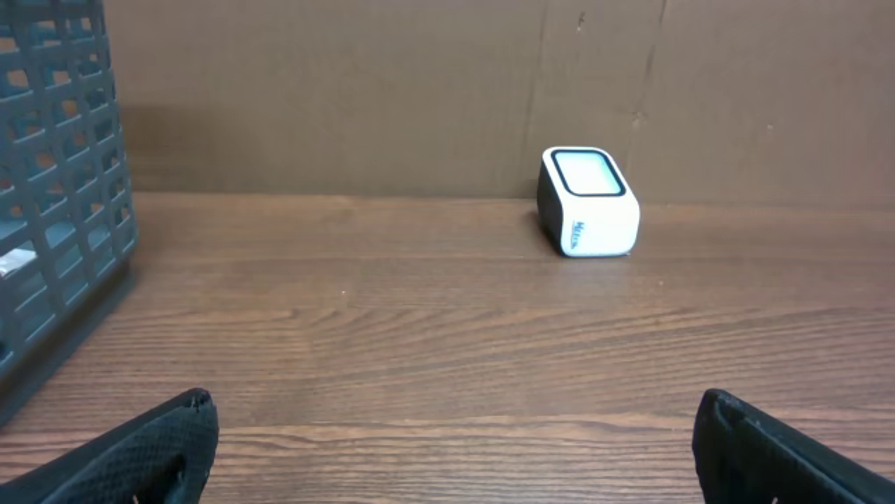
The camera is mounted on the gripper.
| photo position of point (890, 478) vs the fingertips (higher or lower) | lower |
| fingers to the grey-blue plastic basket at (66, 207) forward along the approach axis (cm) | 21.1 |
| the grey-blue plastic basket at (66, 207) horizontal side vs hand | left |
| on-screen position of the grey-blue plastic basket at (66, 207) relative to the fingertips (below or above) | above |
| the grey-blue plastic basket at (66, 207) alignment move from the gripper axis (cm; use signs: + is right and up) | [-25.5, -3.3] |
